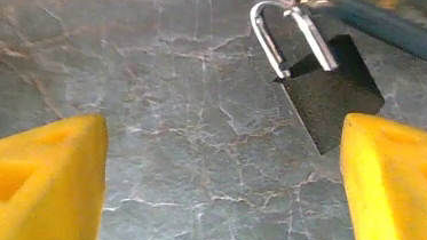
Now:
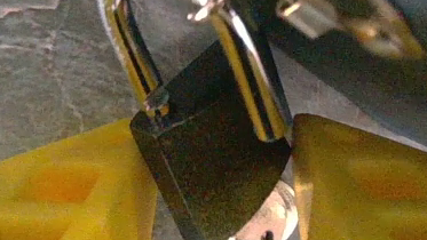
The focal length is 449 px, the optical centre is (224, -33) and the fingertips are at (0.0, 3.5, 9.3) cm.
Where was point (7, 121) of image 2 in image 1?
[238, 95]
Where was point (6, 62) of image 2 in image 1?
[232, 65]
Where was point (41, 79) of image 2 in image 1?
[250, 72]
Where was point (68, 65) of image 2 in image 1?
[261, 63]
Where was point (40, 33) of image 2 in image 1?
[244, 49]
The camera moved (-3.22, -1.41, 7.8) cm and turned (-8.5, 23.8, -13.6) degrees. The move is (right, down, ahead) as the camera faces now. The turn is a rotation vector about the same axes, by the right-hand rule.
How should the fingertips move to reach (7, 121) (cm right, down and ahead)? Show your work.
Same point in image 1: (238, 95)
Lens distortion: small
Corrected for the turn = (238, 95) rotated by (8.5, -23.8, 13.6) degrees = (21, 10)
Disparity in y = 10 − 121 = -111 px
Pixels from centre = 10 − (-33) = 43 px
Depth = (focal length × move down − pixels from centre × move ahead) ÷ disparity = (449 × (-1.41) − 43 × 7.8) ÷ (-111) = (-633.09 − 335.4) ÷ (-111) = -968.49 ÷ (-111) = 8.7 cm
Right of the camera = (x − centre x) × depth ÷ focal length = (7 − 224) × 8.7 ÷ 449 = -4.2 cm
Down from the camera = (y − centre y) × depth ÷ focal length = (121 − (-33)) × 8.7 ÷ 449 = 3.0 cm
From the fingertips = (right, down, depth) − fingertips = (-4.2, 3.0, 8.7) − (0.0, 3.5, 9.3) = (-4.2, -0.5, -0.6) cm
Between the fingers? maybe
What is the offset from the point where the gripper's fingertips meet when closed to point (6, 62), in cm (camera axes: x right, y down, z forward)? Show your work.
Same point in image 1: (232, 65)
Lens distortion: small
Corrected for the turn = (232, 65) rotated by (8.5, -23.8, 13.6) degrees = (21, -22)
Disparity in y = -22 − 62 = -84 px
Pixels from centre = -22 − (-33) = 11 px
Depth = (focal length × move down − pixels from centre × move ahead) ÷ disparity = (449 × (-1.41) − 11 × 7.8) ÷ (-84) = (-633.09 − 85.8) ÷ (-84) = -718.89 ÷ (-84) = 8.6 cm
Right of the camera = (x − centre x) × depth ÷ focal length = (6 − 224) × 8.6 ÷ 449 = -4.2 cm
Down from the camera = (y − centre y) × depth ÷ focal length = (62 − (-33)) × 8.6 ÷ 449 = 1.8 cm
From the fingertips = (right, down, depth) − fingertips = (-4.2, 1.8, 8.6) − (0.0, 3.5, 9.3) = (-4.2, -1.7, -0.7) cm
Between the fingers? no
